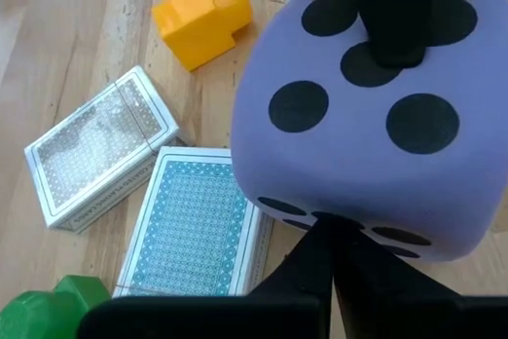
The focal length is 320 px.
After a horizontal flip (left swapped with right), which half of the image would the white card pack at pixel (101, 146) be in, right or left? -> right
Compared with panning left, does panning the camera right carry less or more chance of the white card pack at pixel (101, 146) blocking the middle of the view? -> less
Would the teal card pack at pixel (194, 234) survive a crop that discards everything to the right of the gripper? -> yes
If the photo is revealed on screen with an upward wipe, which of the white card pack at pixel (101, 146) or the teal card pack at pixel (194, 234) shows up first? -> the teal card pack
